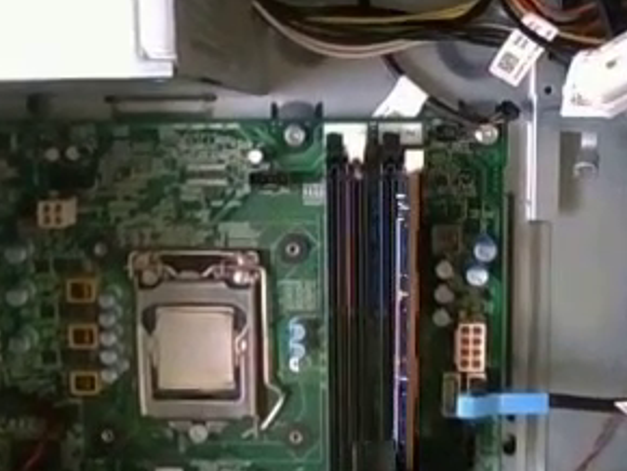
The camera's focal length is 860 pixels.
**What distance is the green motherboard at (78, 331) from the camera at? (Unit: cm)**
The green motherboard at (78, 331) sits about 33.4 centimeters away.

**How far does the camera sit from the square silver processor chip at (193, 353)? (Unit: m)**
About 0.332 meters.

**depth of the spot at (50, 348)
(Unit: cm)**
34.2 centimeters from the camera.

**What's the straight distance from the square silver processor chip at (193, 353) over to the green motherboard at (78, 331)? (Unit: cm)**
Roughly 4.5 centimeters.

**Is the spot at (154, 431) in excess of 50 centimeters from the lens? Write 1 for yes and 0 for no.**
0

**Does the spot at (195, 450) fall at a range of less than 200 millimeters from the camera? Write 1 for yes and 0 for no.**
0

